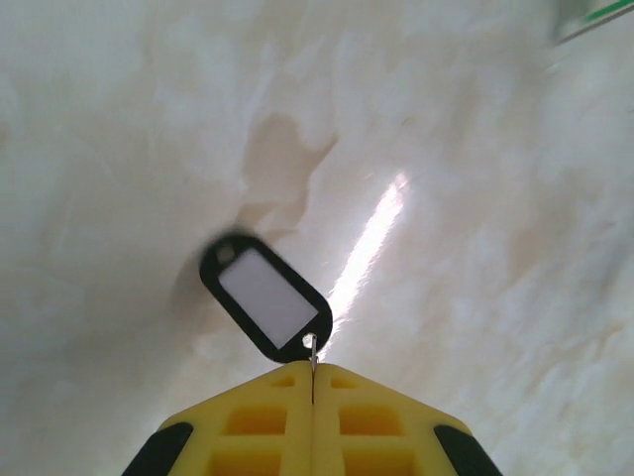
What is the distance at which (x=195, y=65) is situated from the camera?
114mm

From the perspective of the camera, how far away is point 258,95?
0.12 m

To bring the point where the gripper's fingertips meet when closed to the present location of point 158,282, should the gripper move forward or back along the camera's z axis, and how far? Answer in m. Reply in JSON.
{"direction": "forward", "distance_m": 0.025}

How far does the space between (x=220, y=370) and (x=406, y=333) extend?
2.87 inches

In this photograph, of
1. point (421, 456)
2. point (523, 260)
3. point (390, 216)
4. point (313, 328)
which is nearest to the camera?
point (421, 456)

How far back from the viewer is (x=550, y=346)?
0.607 ft

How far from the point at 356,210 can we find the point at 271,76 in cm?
5.2

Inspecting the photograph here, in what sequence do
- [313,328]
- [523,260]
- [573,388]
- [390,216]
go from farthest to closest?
[573,388] > [523,260] > [390,216] > [313,328]

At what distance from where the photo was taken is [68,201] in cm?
10.8

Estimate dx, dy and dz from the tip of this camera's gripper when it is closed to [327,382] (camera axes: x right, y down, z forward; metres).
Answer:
(0.003, -0.005, -0.013)

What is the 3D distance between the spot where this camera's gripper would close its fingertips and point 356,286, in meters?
0.06

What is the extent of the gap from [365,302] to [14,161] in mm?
117

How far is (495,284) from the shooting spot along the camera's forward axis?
16.7 centimetres

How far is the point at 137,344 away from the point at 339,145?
0.09 metres

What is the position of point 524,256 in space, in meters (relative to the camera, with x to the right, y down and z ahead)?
(0.094, 0.007, 0.171)

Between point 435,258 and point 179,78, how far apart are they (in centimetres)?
11.1

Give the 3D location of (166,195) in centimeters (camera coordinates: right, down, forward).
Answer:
(-4.3, -1.4, 11.6)

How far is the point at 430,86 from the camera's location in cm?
14.2

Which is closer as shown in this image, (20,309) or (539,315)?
(20,309)

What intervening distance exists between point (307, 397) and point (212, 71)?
95 millimetres

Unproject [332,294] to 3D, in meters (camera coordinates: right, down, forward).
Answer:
(0.008, 0.019, 0.140)

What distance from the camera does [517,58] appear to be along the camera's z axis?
0.15 meters

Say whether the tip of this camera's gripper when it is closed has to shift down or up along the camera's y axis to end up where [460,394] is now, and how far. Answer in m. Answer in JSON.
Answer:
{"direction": "down", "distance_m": 0.032}

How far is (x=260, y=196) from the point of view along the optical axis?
12.6 centimetres

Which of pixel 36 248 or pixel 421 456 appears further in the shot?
pixel 36 248

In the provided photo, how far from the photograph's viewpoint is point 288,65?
0.405 feet
